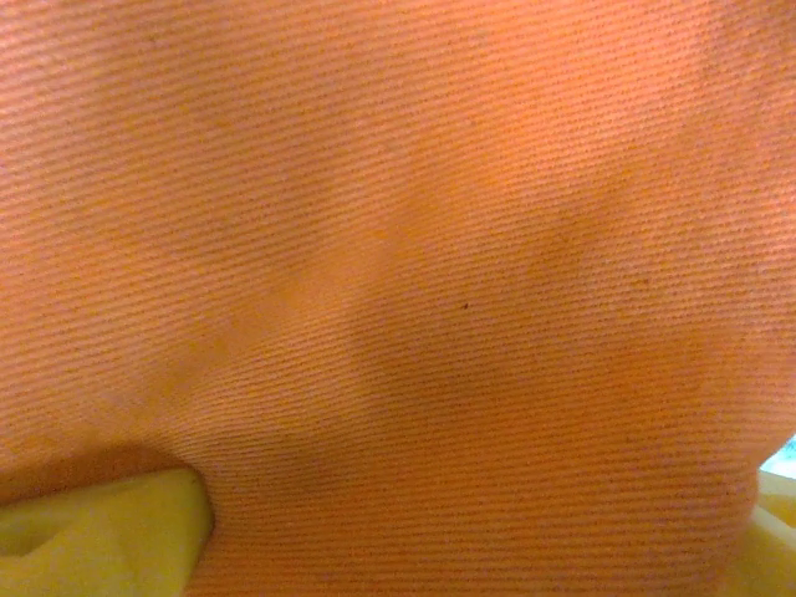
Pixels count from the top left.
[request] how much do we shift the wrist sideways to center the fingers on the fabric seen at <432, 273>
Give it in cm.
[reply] 0.3 to the right
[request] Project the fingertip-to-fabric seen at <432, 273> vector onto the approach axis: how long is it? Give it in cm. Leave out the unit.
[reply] 0.5
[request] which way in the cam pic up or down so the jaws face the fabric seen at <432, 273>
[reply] up
